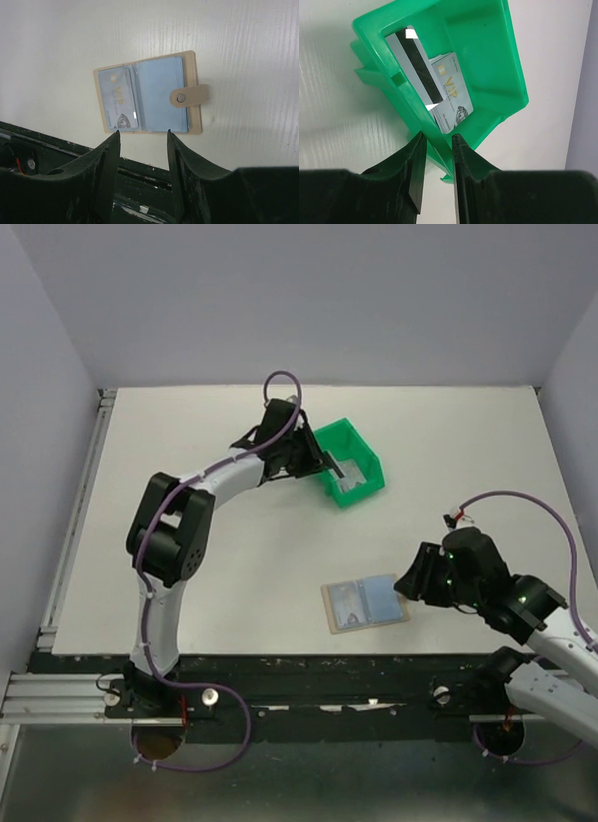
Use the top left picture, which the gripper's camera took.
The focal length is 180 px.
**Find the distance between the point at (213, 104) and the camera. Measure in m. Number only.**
0.219

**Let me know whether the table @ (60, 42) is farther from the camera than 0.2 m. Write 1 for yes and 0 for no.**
1

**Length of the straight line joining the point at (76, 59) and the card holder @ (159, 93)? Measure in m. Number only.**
0.163

